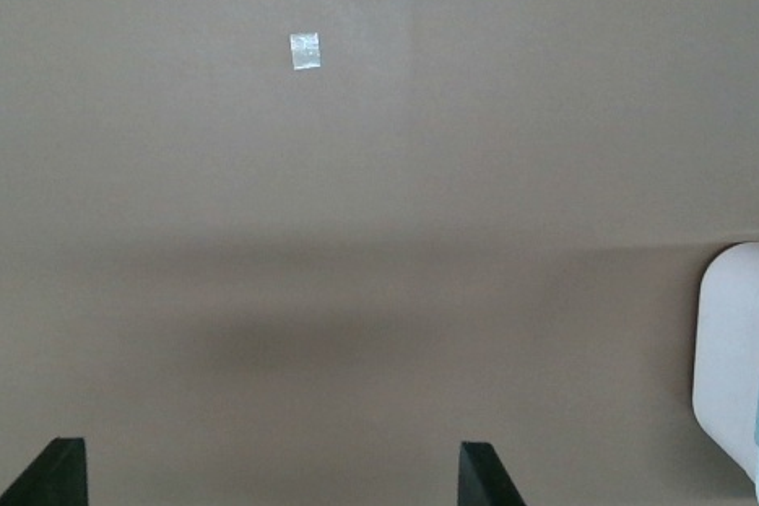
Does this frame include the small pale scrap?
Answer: Yes.
